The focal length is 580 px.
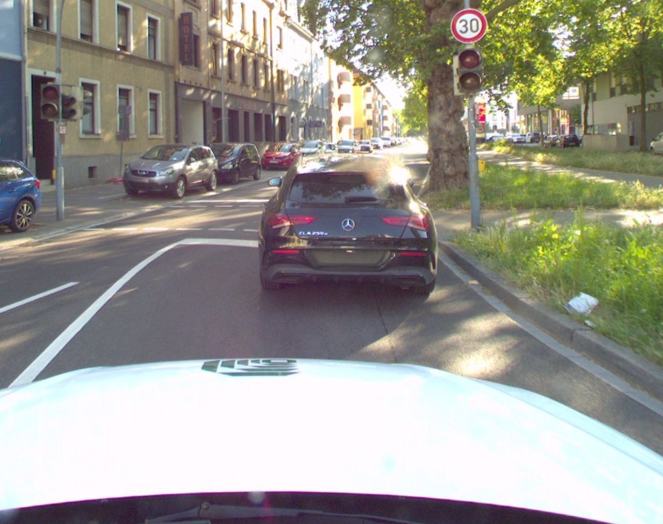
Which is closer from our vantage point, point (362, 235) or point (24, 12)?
point (362, 235)

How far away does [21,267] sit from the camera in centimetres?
763

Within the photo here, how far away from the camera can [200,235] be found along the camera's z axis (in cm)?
1002

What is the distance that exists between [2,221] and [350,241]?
7.99 m

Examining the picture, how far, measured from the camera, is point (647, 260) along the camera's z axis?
613 cm

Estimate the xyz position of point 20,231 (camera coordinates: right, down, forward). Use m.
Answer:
(-6.15, -0.51, 10.77)

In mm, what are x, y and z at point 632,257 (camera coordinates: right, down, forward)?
(2855, -106, 6297)

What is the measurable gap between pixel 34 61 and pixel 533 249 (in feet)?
51.1

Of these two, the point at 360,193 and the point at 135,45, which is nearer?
the point at 360,193

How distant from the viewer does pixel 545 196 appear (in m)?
13.8

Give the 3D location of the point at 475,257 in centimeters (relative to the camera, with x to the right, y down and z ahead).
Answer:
(173, -10, 781)

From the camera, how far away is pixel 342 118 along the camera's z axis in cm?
7214

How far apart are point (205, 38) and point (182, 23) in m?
3.37

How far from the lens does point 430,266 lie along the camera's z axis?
5.41 m

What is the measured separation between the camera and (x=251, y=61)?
36770mm

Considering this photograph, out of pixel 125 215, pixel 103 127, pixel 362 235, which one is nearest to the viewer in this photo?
pixel 362 235

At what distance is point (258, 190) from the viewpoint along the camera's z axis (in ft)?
61.3

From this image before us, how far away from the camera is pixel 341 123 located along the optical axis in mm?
72290

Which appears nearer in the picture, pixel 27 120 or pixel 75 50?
pixel 27 120

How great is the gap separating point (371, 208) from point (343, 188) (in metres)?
0.30

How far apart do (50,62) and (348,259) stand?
1600 cm

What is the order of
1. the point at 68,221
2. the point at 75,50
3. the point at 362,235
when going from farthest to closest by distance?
the point at 75,50 → the point at 68,221 → the point at 362,235

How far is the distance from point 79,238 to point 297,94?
42182 millimetres
